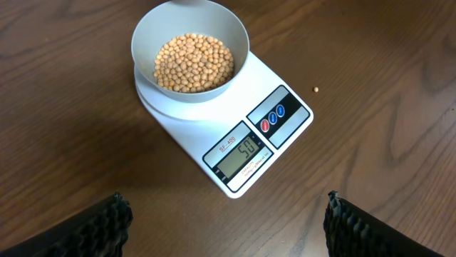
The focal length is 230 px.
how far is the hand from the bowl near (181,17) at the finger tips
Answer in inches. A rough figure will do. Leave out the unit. 10
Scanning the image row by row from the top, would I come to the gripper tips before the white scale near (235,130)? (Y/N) N
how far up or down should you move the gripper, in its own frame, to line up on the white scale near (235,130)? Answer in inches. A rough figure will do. down 2
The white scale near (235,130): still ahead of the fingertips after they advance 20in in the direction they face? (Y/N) N
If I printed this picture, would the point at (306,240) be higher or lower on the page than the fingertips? lower
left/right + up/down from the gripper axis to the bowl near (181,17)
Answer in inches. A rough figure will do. left 2, then up 3
